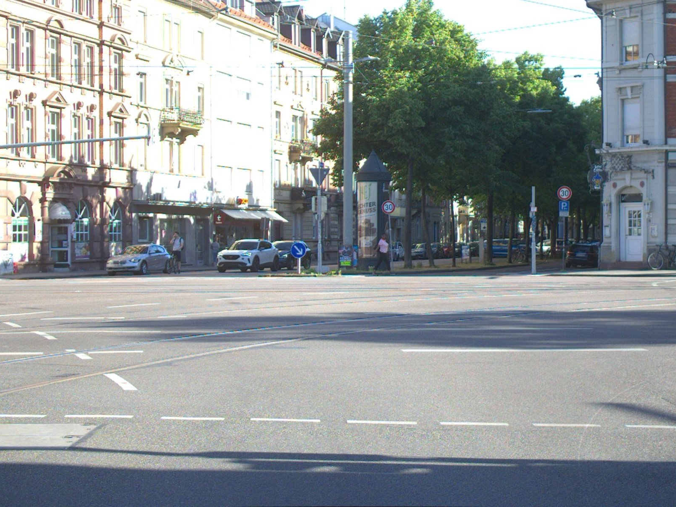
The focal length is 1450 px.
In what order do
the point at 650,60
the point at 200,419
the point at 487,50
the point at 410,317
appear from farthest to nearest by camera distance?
the point at 487,50
the point at 650,60
the point at 410,317
the point at 200,419

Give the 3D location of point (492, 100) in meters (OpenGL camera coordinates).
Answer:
(7.52, 7.43, -70.63)

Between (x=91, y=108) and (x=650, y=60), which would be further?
(x=91, y=108)

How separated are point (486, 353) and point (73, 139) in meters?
43.6

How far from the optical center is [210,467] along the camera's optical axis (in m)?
8.87

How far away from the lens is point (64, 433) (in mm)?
10098

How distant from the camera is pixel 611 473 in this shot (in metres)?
8.96

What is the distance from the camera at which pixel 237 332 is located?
19718 mm

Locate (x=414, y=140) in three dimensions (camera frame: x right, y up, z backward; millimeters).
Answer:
(3547, 5220, -67470)

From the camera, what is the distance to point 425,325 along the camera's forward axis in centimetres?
2091

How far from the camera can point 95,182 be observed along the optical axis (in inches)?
2814

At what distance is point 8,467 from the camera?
858cm

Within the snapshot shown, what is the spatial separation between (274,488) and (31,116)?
196 ft

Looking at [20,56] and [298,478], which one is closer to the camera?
[298,478]

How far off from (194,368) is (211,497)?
268 inches

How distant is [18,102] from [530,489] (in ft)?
192

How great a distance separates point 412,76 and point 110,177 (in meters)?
16.9

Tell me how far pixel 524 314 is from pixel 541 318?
1263mm

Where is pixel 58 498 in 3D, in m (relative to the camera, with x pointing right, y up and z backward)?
(-1.51, -1.32, -7.85)

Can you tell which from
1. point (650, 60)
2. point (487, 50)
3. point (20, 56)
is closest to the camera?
point (650, 60)

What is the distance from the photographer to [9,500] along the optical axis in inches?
305

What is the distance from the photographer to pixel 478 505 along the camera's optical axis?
7869mm
